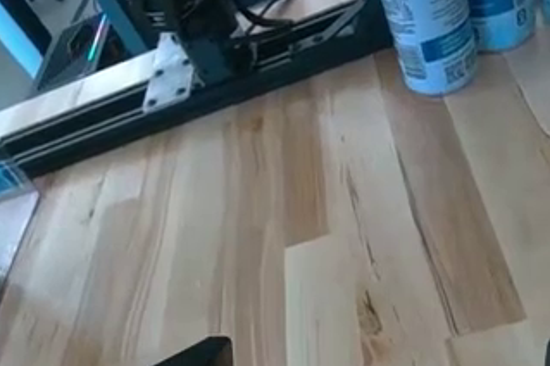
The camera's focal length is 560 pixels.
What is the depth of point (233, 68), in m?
0.51
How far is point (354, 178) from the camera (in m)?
0.40
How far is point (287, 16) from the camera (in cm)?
60.0
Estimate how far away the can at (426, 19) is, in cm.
40.4
